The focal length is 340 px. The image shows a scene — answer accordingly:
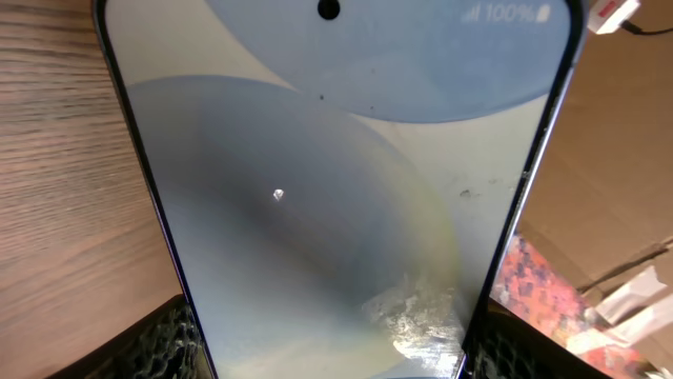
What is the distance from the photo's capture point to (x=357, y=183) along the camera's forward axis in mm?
64

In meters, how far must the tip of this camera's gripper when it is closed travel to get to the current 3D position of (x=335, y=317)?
0.014

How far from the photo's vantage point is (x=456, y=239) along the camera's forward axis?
0.068 m

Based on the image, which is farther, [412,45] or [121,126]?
[121,126]

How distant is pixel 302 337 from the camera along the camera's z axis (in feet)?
0.281

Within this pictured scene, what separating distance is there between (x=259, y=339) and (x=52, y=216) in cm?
12.7

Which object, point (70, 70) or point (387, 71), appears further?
point (70, 70)

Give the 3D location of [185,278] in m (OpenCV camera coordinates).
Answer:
(-0.034, 0.020, 0.077)

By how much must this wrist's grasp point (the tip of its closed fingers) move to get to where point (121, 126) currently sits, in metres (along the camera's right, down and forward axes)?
(-0.087, -0.060, 0.043)

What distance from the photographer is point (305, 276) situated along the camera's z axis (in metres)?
0.076

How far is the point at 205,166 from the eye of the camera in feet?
0.207

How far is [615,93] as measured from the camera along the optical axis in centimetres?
73.2

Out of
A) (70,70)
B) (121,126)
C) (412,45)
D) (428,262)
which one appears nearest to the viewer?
(412,45)

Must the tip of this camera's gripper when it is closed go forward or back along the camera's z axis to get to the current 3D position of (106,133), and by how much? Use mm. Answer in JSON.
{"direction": "forward", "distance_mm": 41}

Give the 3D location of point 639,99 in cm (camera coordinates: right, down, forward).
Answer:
(63.4, -19.0, 70.9)

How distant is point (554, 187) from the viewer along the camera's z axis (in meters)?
0.859

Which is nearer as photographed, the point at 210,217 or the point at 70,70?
the point at 210,217

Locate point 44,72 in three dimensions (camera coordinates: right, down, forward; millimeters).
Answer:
(-91, -37, 105)

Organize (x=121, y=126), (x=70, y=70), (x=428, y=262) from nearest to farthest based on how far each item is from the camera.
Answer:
(x=428, y=262), (x=70, y=70), (x=121, y=126)

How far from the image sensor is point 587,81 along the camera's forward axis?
76.0 centimetres

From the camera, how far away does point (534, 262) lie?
0.935m

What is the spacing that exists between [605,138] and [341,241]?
3.047 ft

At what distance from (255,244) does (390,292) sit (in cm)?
3.2

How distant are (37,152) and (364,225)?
0.129 m

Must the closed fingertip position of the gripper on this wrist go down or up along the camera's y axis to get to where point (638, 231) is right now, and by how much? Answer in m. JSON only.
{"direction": "down", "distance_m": 0.059}

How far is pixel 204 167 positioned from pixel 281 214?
1.7 centimetres
